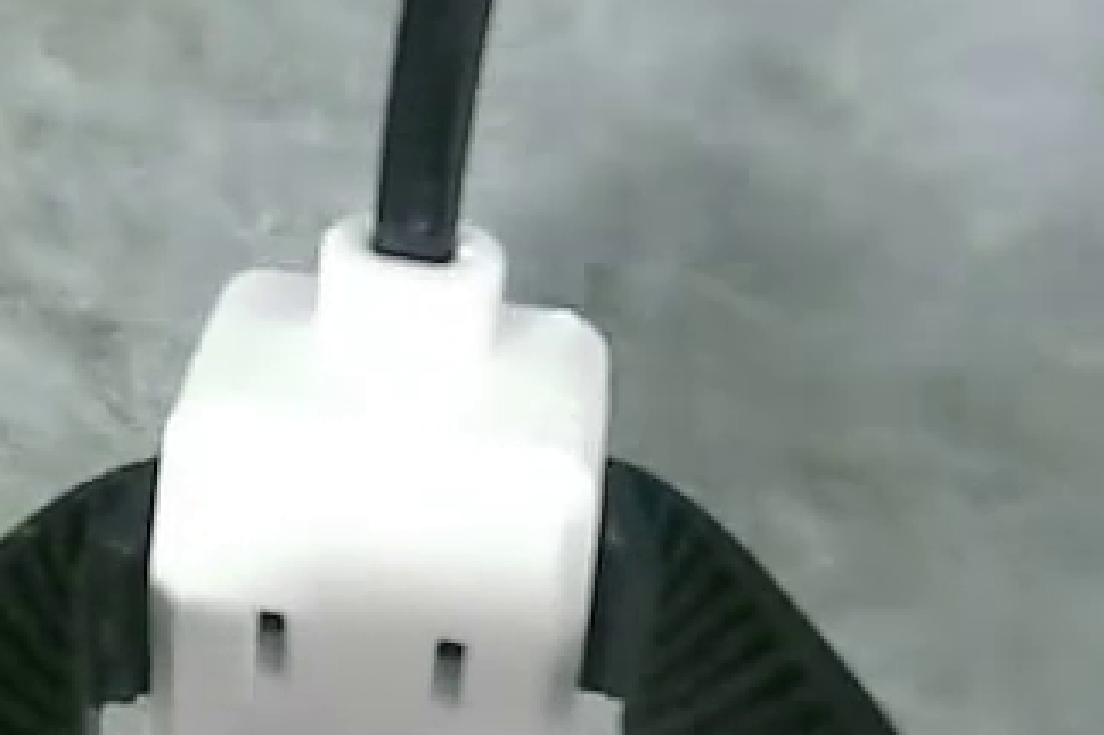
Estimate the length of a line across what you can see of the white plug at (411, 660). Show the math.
Actual size ≈ 3.1 cm
Edges: (154, 637), (576, 675)
Apparent size = √((576 − 154)² + (675 − 637)²) = 424 px
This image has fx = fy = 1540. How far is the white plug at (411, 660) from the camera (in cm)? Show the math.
Distance = focal length × actual size / apparent size = 1540 × 3.1 / 424 = 11.3 cm
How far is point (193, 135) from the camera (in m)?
0.152
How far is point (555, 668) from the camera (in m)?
0.112
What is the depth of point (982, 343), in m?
0.158
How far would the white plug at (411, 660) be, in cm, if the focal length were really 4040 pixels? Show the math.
Distance = focal length × actual size / apparent size = 4040 × 3.1 / 424 = 29.5 cm
